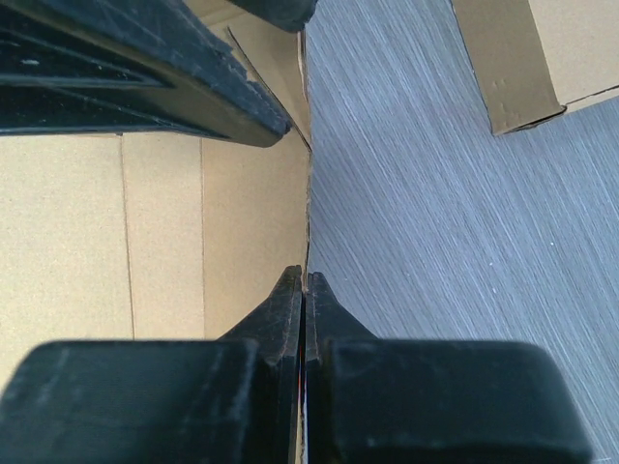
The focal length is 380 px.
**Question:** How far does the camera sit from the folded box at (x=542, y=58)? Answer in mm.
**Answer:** 238

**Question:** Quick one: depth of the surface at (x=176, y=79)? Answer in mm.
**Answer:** 71

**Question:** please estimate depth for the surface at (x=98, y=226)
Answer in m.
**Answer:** 0.238

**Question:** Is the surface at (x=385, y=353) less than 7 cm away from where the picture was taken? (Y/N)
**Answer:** Y

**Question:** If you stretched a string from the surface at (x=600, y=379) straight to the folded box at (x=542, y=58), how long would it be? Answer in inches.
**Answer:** 10.5

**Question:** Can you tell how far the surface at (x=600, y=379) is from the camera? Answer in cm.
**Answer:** 31.8

